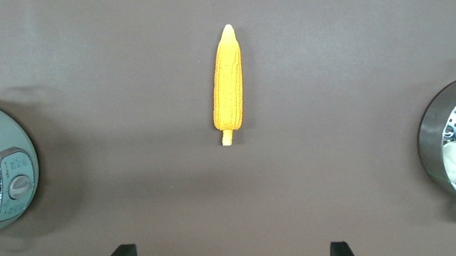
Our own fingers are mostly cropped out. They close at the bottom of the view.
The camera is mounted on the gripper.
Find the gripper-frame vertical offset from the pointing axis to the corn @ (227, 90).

Up: 7.7 cm.

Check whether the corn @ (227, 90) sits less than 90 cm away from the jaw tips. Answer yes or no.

Yes.

